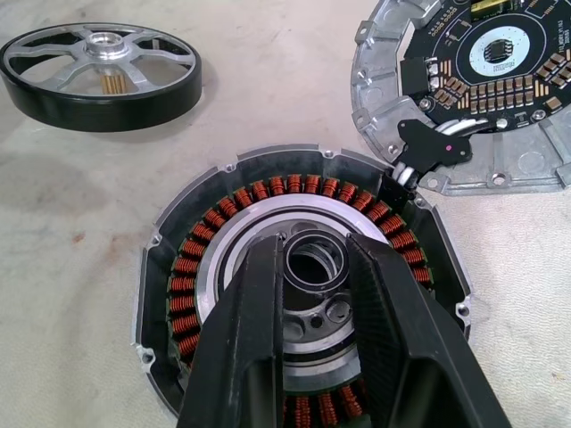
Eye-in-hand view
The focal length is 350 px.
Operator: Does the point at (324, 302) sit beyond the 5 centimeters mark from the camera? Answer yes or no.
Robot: yes
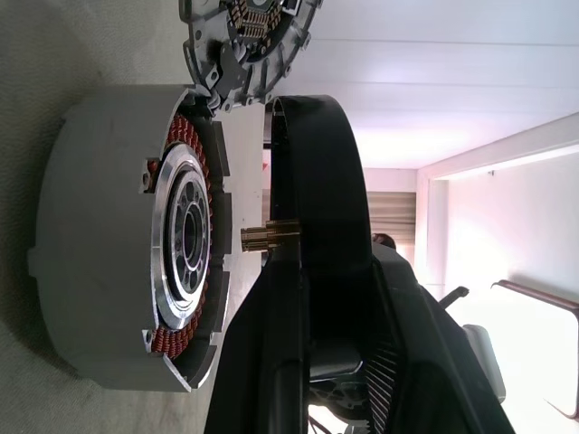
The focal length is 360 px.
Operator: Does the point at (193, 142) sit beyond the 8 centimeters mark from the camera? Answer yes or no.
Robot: yes
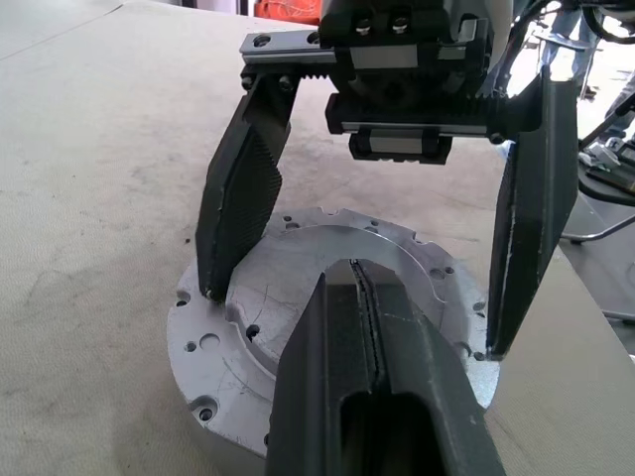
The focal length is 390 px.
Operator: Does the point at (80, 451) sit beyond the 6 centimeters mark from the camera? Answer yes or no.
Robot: yes
